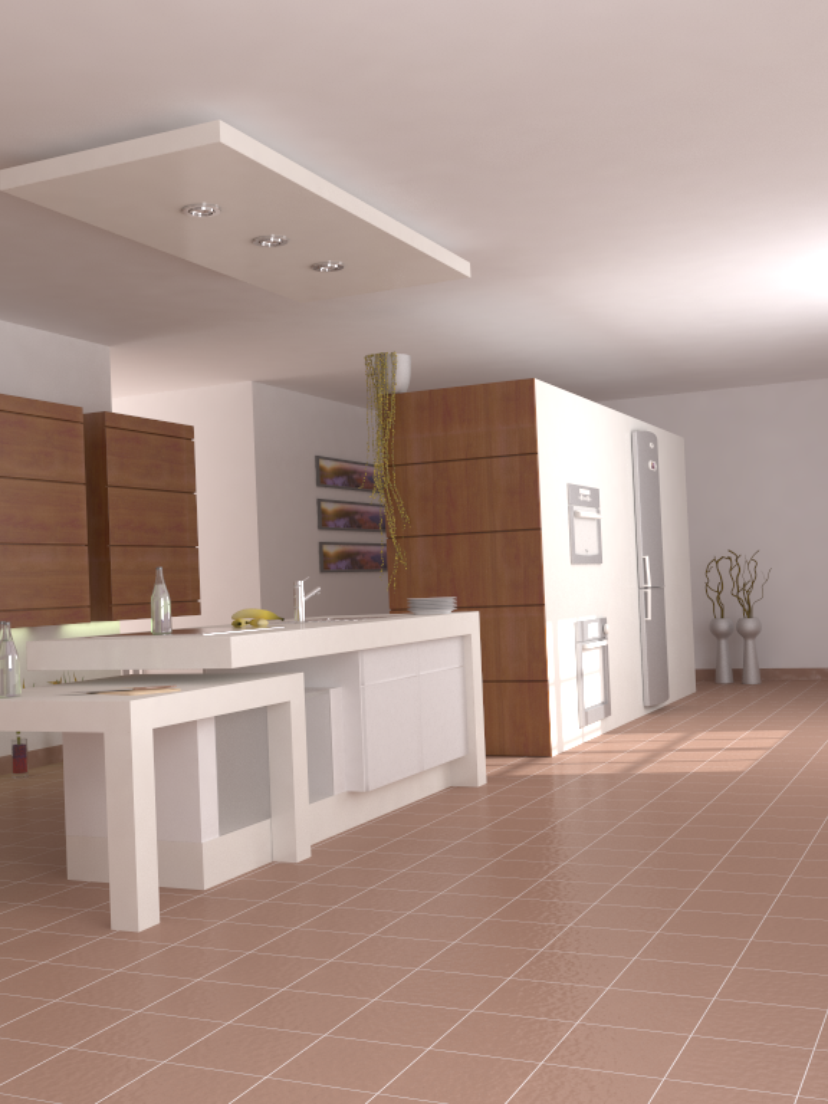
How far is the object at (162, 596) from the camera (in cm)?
439.5
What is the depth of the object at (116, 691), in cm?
389.5
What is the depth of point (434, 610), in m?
5.834
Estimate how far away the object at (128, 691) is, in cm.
389.7
